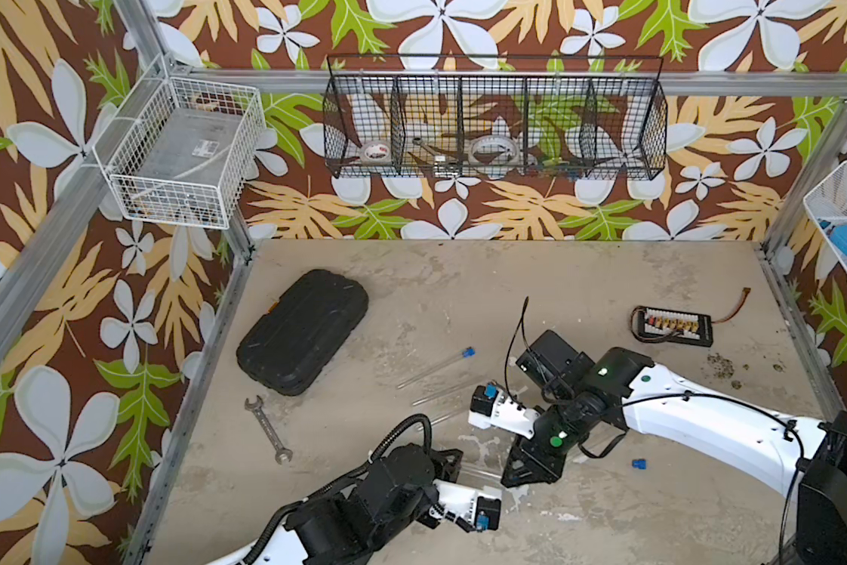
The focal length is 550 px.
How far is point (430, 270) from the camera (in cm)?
118.8
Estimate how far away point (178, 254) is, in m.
1.015
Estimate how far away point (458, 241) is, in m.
1.250
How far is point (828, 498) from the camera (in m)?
0.434
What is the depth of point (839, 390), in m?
1.056
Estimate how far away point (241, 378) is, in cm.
100.2
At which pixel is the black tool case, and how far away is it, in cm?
(303, 331), 100.5 cm
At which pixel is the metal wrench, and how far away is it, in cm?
(283, 455), 92.4 cm
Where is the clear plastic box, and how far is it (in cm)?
(194, 146), 87.5 cm
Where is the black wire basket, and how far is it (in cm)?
(550, 118), 99.8 cm
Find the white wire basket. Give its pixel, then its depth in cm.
(183, 152), 87.3 cm
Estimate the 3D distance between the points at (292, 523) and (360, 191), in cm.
74.9
